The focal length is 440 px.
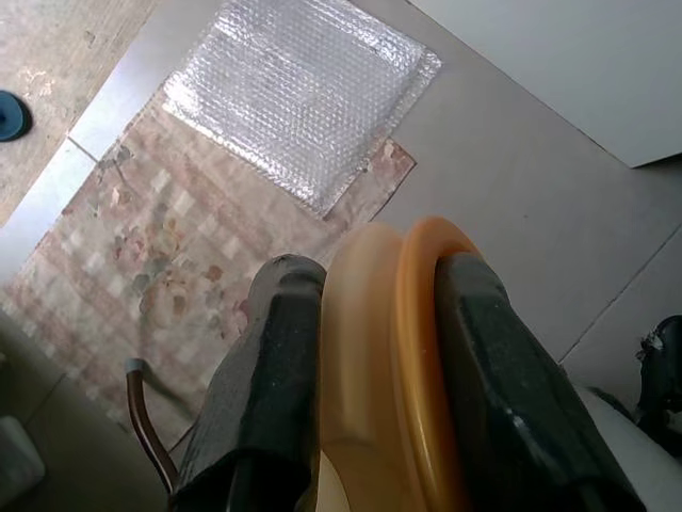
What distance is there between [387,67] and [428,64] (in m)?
0.061

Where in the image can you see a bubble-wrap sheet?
(304, 97)

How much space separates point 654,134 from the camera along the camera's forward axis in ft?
1.687

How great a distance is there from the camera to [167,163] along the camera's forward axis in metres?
0.690

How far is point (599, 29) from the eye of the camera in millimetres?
428

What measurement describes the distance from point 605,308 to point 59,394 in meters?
0.908

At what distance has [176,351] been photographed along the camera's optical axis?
710 millimetres

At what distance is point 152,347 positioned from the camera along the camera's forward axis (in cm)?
71.4

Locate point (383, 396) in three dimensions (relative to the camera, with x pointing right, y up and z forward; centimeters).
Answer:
(0.6, -2.2, 6.8)

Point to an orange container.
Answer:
(390,352)

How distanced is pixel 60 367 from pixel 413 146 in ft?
2.297

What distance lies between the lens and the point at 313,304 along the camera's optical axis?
0.073 metres

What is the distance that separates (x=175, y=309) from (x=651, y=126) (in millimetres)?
712

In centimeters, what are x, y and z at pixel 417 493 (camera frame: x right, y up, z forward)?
(1.0, -3.4, 6.1)

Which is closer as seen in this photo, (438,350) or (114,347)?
(438,350)

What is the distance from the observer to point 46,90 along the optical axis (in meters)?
0.776

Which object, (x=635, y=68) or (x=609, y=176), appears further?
(x=609, y=176)

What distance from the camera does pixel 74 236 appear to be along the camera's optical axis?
0.717 m

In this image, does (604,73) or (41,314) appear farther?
(41,314)
